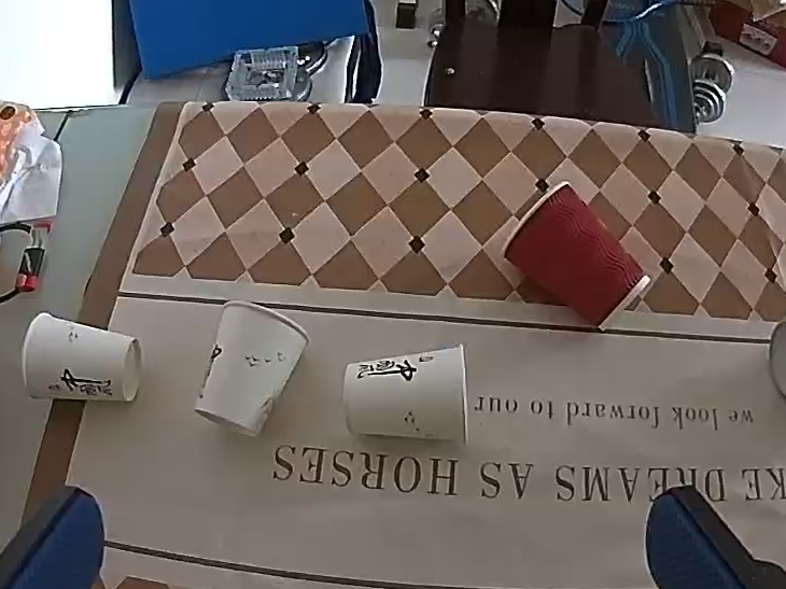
1. If the camera stays put, does the red ribbed paper cup need to go right or left to end up horizontally centred?
[a] right [b] left
b
2. In this gripper camera view, is the red ribbed paper cup narrow enough to fit between fingers that open to 20 centimeters?
[a] Yes [b] No
a
